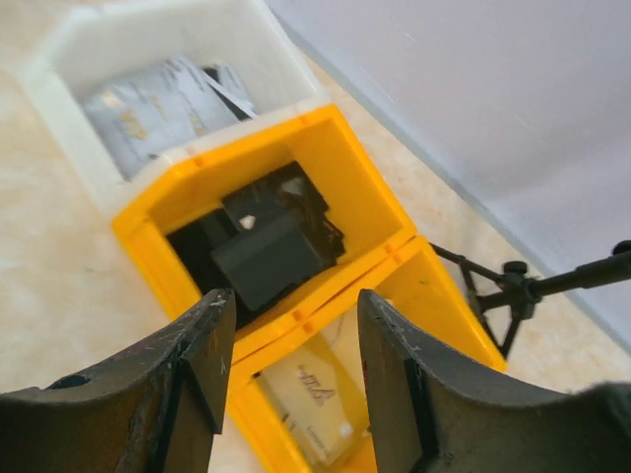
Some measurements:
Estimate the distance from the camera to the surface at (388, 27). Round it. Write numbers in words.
Sixteen inches
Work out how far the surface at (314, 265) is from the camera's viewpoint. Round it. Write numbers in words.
Fourteen inches
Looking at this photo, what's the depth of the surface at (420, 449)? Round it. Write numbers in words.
Three inches
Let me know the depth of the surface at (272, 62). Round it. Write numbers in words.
Fourteen inches
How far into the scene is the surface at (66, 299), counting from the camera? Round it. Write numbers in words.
Eleven inches
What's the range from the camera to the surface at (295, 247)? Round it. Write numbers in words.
Fourteen inches
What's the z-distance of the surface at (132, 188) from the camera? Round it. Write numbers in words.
Eleven inches
